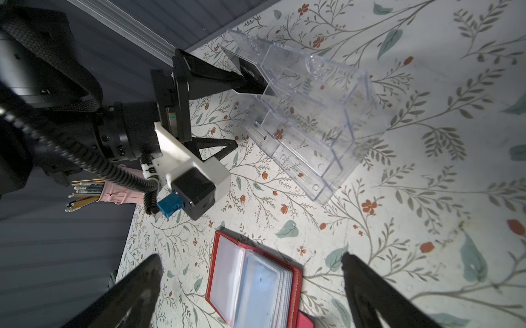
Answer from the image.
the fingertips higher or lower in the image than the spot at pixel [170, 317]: higher
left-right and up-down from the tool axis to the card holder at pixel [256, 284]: 0in right, then 6in down
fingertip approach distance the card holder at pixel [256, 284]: 3in
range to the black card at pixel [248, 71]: 9in
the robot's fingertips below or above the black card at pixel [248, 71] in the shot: below
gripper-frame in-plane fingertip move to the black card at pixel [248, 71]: 0in left, then 3in up
